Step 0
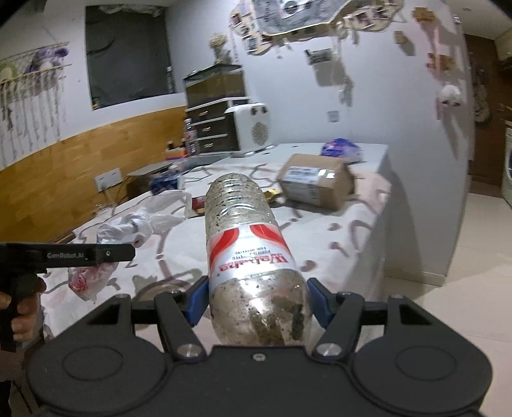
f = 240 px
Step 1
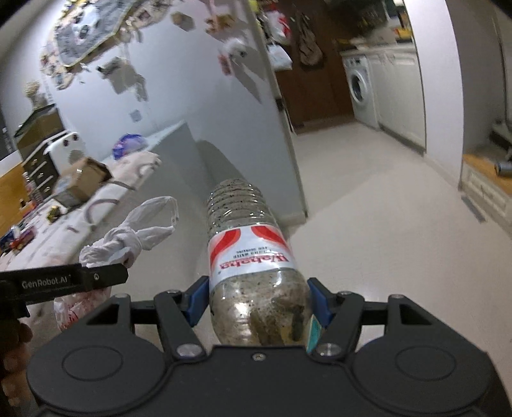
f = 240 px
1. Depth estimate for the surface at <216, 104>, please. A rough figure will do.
101 cm
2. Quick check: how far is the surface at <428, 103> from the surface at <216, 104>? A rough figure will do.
141 cm
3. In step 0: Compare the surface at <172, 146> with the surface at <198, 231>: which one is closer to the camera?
the surface at <198, 231>
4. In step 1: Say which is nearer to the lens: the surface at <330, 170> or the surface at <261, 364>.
the surface at <261, 364>
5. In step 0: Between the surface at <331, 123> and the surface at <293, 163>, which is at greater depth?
the surface at <331, 123>
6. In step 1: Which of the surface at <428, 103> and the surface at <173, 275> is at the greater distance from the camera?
the surface at <428, 103>
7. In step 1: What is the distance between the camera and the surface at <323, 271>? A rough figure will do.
106 cm
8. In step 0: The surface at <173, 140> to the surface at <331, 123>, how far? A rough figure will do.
103 cm
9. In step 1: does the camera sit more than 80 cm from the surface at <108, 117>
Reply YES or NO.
YES
